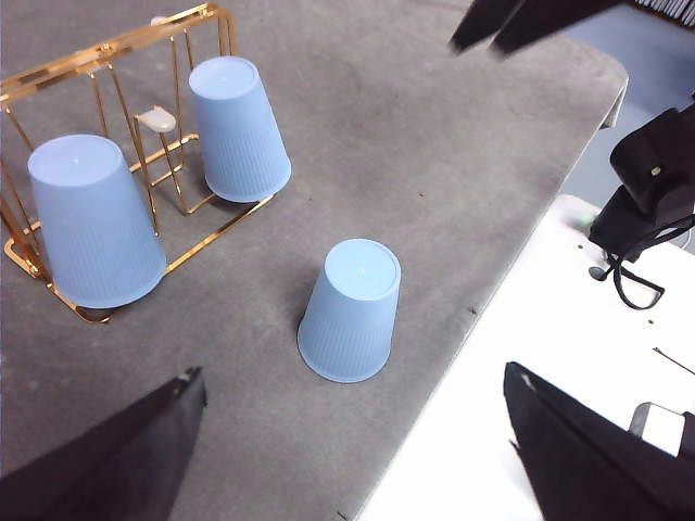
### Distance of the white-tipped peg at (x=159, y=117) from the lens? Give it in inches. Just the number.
14.4

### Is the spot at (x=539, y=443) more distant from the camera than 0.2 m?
No.

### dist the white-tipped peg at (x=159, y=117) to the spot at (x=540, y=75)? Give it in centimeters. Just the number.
62.6

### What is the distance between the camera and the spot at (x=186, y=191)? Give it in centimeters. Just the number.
52.0

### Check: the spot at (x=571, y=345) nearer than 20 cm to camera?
No.

